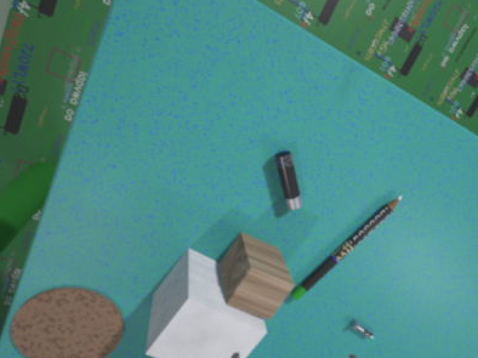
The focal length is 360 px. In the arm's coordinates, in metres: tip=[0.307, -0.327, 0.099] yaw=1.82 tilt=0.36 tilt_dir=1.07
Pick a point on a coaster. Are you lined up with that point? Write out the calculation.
Coaster: at (67, 328)
Spot straight below the gripper: (246, 215)
Offset right in the image ≈ -0.164 m
Offset up in the image ≈ -0.087 m
Image right, in the arm's axes = (cos(yaw), sin(yaw)) = (cos(1.82), sin(1.82)) = (-0.247, 0.969)
Image up, in the arm's axes = (-sin(yaw), cos(yaw)) = (-0.969, -0.247)
Move = offset right · image right + offset up · image up = -0.164 · (-0.247, 0.969) + (-0.087) · (-0.969, -0.247) = (0.125, -0.137) m
Target = tip + move = (0.307, -0.327) + (0.125, -0.137) = (0.432, -0.464) m
Length of the move = √(0.125² + (-0.137)²) = 0.185 m
Lined up (within 0.02 m)? 0.185 ≥ 0.02, so no
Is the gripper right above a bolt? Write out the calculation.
Bolt: at (360, 328)
Spot straight below the gripper: (246, 215)
Offset right in the image ≈ 0.119 m
Offset up in the image ≈ -0.152 m
Image right, in the arm's axes = (cos(yaw), sin(yaw)) = (cos(1.82), sin(1.82)) = (-0.247, 0.969)
Image up, in the arm's axes = (-sin(yaw), cos(yaw)) = (-0.969, -0.247)
Move = offset right · image right + offset up · image up = 0.119 · (-0.247, 0.969) + (-0.152) · (-0.969, -0.247) = (0.118, 0.153) m
Target = tip + move = (0.307, -0.327) + (0.118, 0.153) = (0.425, -0.174) m
Length of the move = √(0.118² + 0.153²) = 0.193 m
Lined up (within 0.02 m)? 0.193 ≥ 0.02, so no
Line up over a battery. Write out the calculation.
Battery: at (288, 180)
Spot straight below the gripper: (246, 215)
Offset right in the image ≈ 0.034 m
Offset up in the image ≈ 0.036 m
Image right, in the arm's axes = (cos(yaw), sin(yaw)) = (cos(1.82), sin(1.82)) = (-0.247, 0.969)
Image up, in the arm's axes = (-sin(yaw), cos(yaw)) = (-0.969, -0.247)
Move = offset right · image right + offset up · image up = 0.034 · (-0.247, 0.969) + 0.036 · (-0.969, -0.247) = (-0.043, 0.024) m
Target = tip + move = (0.307, -0.327) + (-0.043, 0.024) = (0.264, -0.303) m
Length of the move = √((-0.043)² + 0.024²) = 0.049 m
Lined up to begin with (within 0.02 m)? 0.049 ≥ 0.02, so no
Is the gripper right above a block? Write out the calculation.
Block: at (255, 277)
Spot straight below the gripper: (246, 215)
Offset right in the image ≈ -0.003 m
Offset up in the image ≈ -0.024 m
Image right, in the arm's axes = (cos(yaw), sin(yaw)) = (cos(1.82), sin(1.82)) = (-0.247, 0.969)
Image up, in the arm's axes = (-sin(yaw), cos(yaw)) = (-0.969, -0.247)
Move = offset right · image right + offset up · image up = -0.003 · (-0.247, 0.969) + (-0.024) · (-0.969, -0.247) = (0.024, 0.003) m
Target = tip + move = (0.307, -0.327) + (0.024, 0.003) = (0.331, -0.324) m
Length of the move = √(0.024² + 0.003²) = 0.024 m
Lined up (within 0.02 m)? 0.024 ≥ 0.02, so no
